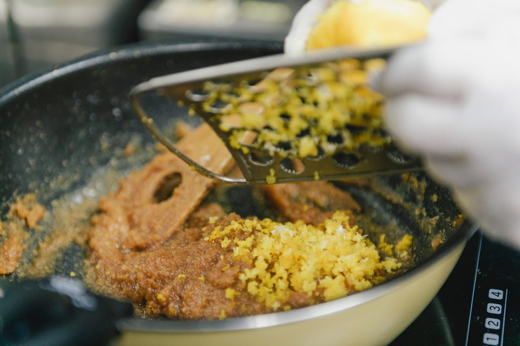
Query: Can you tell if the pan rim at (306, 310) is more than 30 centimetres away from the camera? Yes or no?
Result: no
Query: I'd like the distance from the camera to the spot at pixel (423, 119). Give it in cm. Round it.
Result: I'd estimate 26 centimetres.
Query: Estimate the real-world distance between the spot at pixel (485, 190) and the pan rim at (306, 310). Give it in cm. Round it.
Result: Straight line: 10 centimetres.
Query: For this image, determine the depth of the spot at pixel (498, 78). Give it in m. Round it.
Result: 0.25 metres from the camera.
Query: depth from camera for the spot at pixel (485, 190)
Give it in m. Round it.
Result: It's roughly 0.26 metres from the lens.
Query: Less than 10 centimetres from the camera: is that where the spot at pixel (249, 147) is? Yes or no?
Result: no
